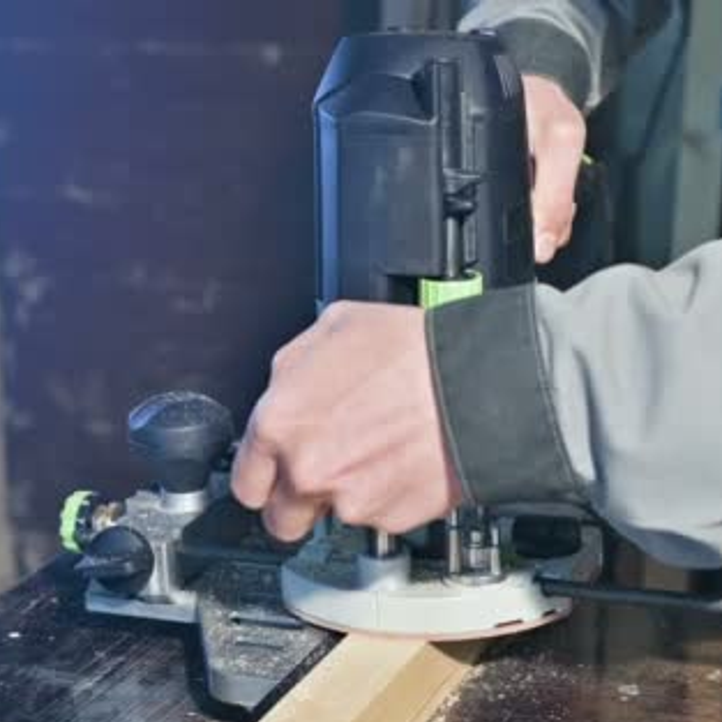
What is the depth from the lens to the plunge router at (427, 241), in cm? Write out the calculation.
Edge pixels: (427, 30), (427, 639)
True size across the view ≈ 38.9 cm
Size in the image = 639 - 30 = 609 px
Focal length ≈ 1420 px
Depth = focal length · true size / size in the image = 1420 · 38.9 / 609 = 90.7 cm
